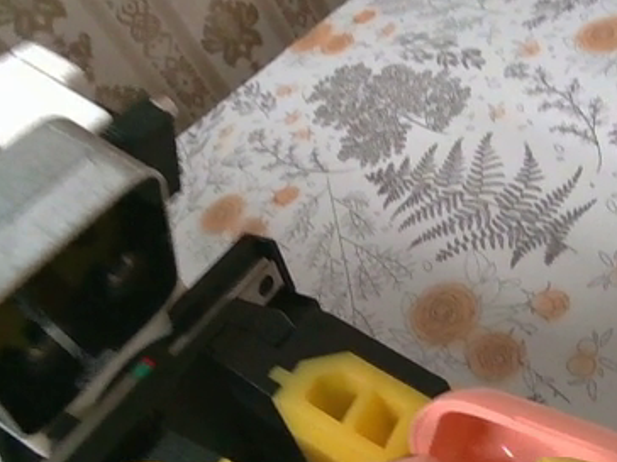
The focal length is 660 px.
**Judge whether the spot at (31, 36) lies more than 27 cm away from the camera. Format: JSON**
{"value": true}

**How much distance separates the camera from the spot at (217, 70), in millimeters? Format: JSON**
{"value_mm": 699}

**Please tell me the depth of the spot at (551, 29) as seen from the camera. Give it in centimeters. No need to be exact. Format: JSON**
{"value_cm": 48}

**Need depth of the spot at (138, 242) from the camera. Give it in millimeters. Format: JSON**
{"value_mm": 118}

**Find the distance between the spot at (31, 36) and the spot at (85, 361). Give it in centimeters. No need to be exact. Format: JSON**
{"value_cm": 56}

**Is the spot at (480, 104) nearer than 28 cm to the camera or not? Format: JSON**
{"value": false}

